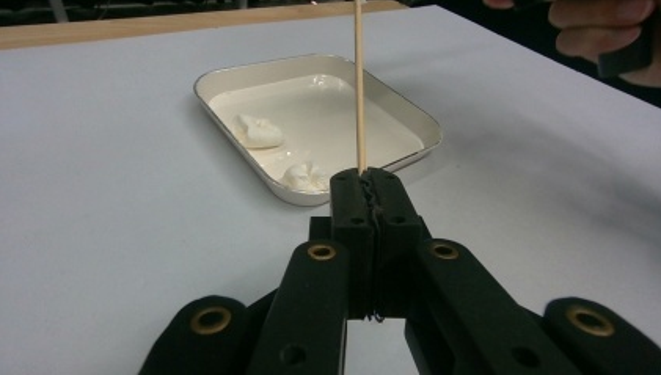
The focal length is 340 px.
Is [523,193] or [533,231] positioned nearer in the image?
[533,231]

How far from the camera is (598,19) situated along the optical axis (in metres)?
0.18

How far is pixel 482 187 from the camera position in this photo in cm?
24.9

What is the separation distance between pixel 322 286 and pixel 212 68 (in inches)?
11.34

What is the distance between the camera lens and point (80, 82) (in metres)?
0.25

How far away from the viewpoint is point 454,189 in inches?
9.53

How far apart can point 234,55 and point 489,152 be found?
0.25 m

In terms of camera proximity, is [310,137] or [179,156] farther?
[310,137]

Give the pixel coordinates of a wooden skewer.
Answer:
(358, 85)

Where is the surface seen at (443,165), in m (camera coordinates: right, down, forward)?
(0.086, -0.017, 0.260)

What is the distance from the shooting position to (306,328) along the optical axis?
5.2 centimetres

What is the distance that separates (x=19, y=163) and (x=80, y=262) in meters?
0.08

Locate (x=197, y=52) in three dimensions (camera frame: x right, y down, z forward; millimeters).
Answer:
(-126, -127, 317)

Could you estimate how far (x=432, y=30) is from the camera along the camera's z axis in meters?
0.48

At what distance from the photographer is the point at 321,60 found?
316 millimetres

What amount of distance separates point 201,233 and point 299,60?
0.19 metres

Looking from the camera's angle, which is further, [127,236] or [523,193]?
[523,193]

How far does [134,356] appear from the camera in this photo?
13.3cm
